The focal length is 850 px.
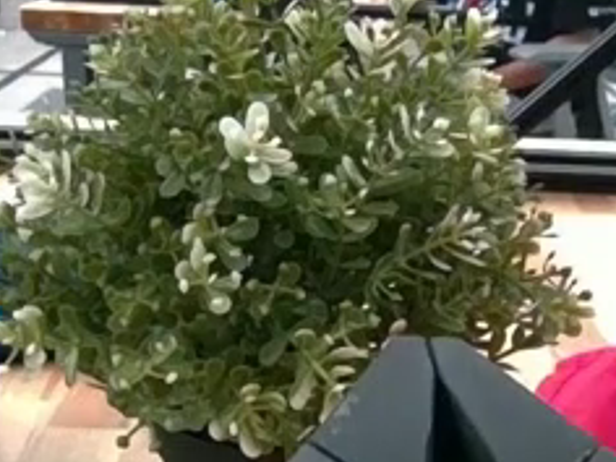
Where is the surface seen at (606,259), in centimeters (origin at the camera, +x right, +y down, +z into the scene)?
(22.3, 2.1, 61.6)

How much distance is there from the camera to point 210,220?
22.1cm

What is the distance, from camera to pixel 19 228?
0.239 meters

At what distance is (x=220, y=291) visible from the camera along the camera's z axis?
21.6 centimetres

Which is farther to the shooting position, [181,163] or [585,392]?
[585,392]

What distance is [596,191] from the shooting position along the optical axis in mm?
764

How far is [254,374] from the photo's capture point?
0.218 metres

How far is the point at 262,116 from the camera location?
211mm

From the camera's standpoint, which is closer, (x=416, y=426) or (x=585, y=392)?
(x=416, y=426)

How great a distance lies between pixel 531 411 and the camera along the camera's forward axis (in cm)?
8.1

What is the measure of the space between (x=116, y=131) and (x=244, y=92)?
0.124 ft

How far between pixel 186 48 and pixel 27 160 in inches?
2.08

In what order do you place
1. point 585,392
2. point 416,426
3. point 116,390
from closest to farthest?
point 416,426 → point 116,390 → point 585,392

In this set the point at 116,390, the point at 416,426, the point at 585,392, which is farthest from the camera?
the point at 585,392

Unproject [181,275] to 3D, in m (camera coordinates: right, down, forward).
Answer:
(-0.032, 0.011, 0.218)

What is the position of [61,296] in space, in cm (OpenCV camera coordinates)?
(-6.7, 1.8, 23.5)

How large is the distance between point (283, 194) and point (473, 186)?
51 millimetres

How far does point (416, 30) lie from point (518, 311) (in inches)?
3.40

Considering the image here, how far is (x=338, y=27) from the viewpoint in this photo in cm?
24.5

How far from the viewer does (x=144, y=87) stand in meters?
0.238

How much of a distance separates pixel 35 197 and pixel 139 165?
2.8cm

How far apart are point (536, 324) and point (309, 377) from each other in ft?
0.237
